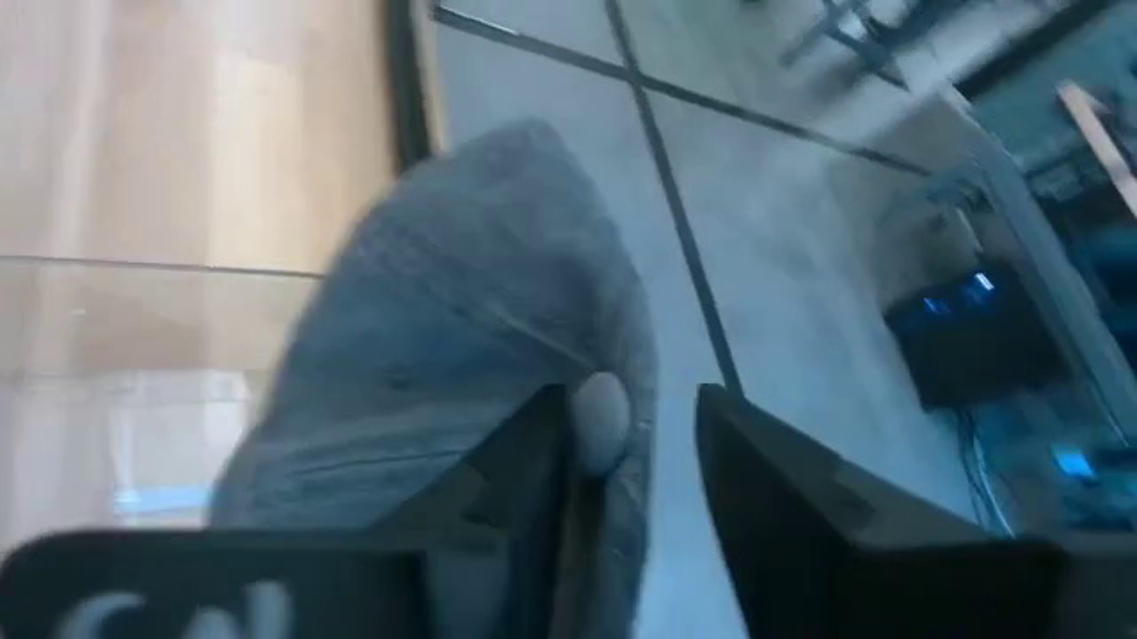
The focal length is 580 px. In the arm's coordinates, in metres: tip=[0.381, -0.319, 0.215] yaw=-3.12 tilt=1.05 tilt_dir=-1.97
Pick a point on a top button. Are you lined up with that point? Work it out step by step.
Top button: pixel (601, 414)
Going straight down, the gripper lands at: (318, 563)
Offset right in the image ≈ -0.016 m, ignoring height (the point only appears right of the landing spot because of the viewpoint)
Offset up in the image ≈ -0.008 m, ignoring height (the point only appears above the landing spot because of the viewpoint)
Image right, in the arm's axes = (cos(yaw), sin(yaw)) = (cos(-3.12), sin(-3.12)) = (-1.000, -0.022)
Image up, in the arm's axes = (-sin(yaw), cos(yaw)) = (0.022, -1.000)
Move = offset right × image right + offset up × image up = -0.016 × (-1.000, -0.022) + (-0.008) × (0.022, -1.000) = (0.016, 0.008) m
Goal = tip + move = (0.381, -0.319) + (0.016, 0.008) = (0.397, -0.311) m
Length of the move = √(0.016² + 0.008²) = 0.018 m
Lined up (within 0.02 m)? 0.018 < 0.02, so yes
